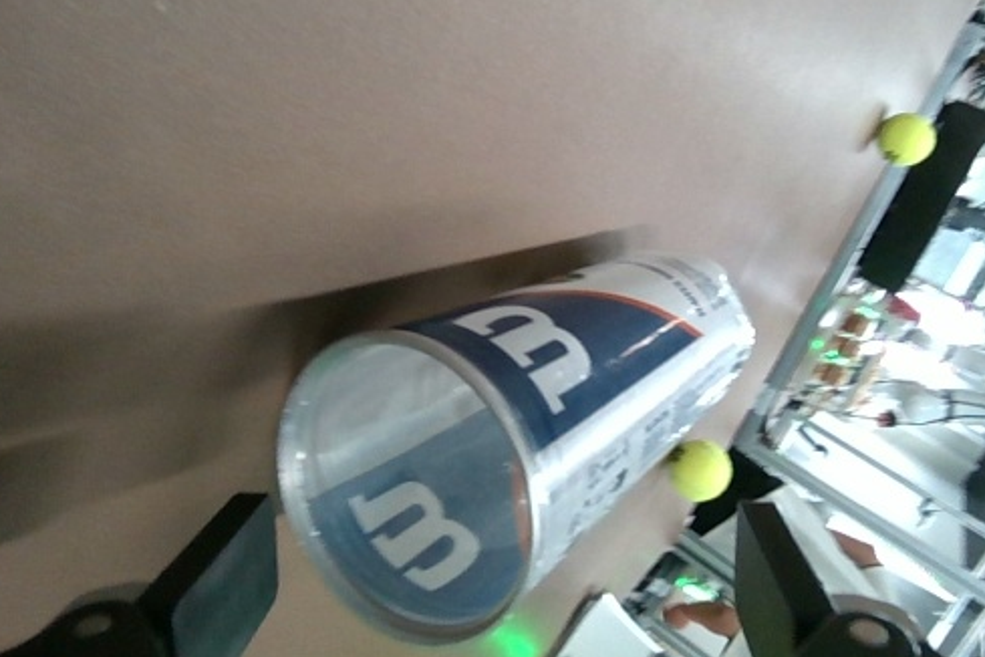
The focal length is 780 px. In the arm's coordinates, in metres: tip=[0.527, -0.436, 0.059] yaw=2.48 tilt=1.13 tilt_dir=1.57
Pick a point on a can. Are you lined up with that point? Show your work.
Can: at (458, 442)
Spot straight below the gripper: (310, 393)
Error right in the picture ≈ 0.015 m
Error up in the picture ≈ -0.013 m
Picture right, in the arm's axes = (cos(yaw), sin(yaw)) = (cos(2.48), sin(2.48)) = (-0.789, 0.614)
Picture up, in the arm's axes = (-sin(yaw), cos(yaw)) = (-0.614, -0.789)
Move = error right × picture right + error up × picture up = 0.015 × (-0.789, 0.614) + (-0.013) × (-0.614, -0.789) = (-0.004, 0.019) m
New position = tip + move = (0.527, -0.436) + (-0.004, 0.019) = (0.523, -0.417) m
Distance to move = √((-0.004)² + 0.019²) = 0.019 m
Lined up (within 0.02 m)? 0.019 < 0.02, so yes
